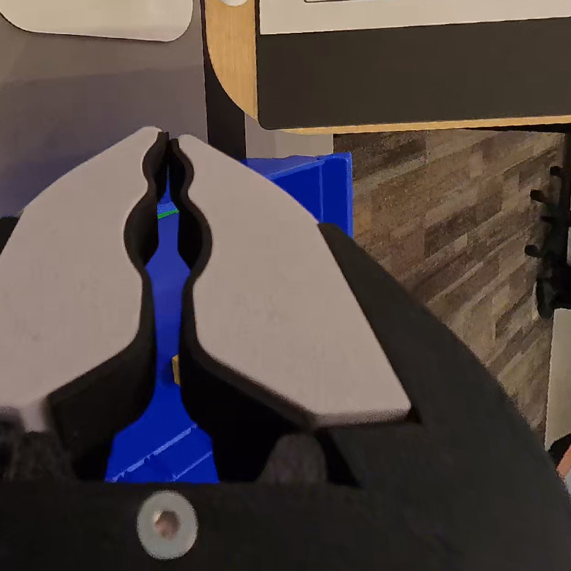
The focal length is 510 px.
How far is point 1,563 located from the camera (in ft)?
0.163

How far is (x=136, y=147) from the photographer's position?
0.357ft

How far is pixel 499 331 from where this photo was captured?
395.0cm

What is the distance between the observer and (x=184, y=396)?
82 millimetres

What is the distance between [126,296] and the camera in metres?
0.079

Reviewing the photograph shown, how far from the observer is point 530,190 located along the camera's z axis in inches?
153.35

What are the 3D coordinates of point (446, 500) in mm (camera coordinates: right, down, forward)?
(16, 22, 68)

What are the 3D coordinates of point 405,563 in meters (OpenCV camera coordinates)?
(0.009, 0.024, 0.059)

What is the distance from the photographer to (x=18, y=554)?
1.98 inches

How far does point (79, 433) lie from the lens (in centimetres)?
7.2

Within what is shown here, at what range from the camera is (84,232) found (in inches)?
3.42
